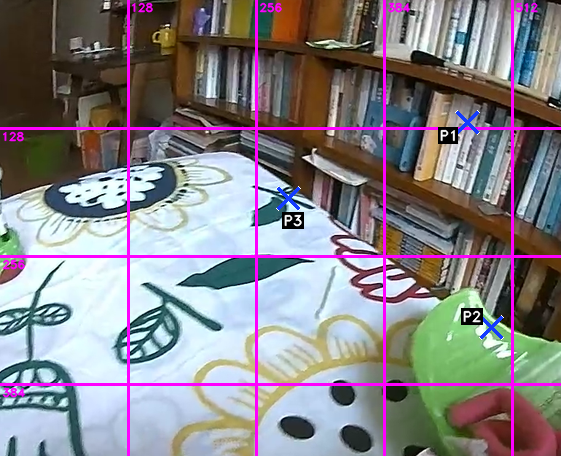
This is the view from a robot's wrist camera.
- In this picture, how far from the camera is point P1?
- 0.881m
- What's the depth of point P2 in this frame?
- 0.274m
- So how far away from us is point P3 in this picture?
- 0.492m
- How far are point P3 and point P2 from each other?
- 0.274m
